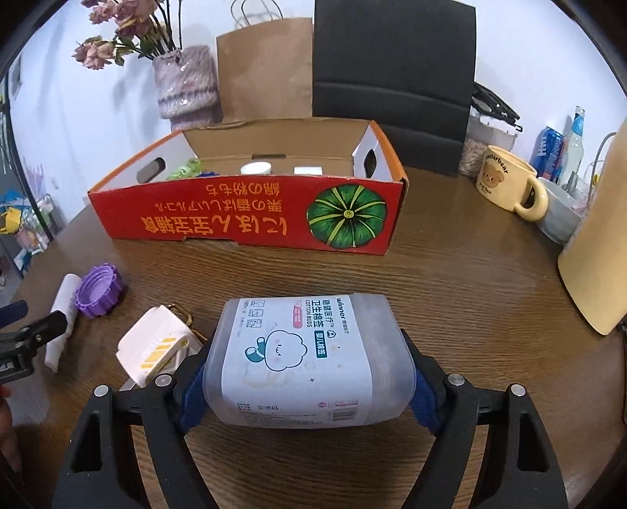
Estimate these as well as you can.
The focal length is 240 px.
### How far is the red cardboard box located at (251, 219) from where the picture was taken? Answer in centimeters.
18.4 cm.

### Give me the range from the camera to the cotton bud box located at (310, 360). Answer in centimeters.
8.4 cm.

### Compared with pixel (303, 375), is pixel (391, 89) farther from the camera? Write 1 for yes and 0 for no.
1

### Depth of pixel (161, 94) from the viewer? Answer in centimeters.
31.1 cm.

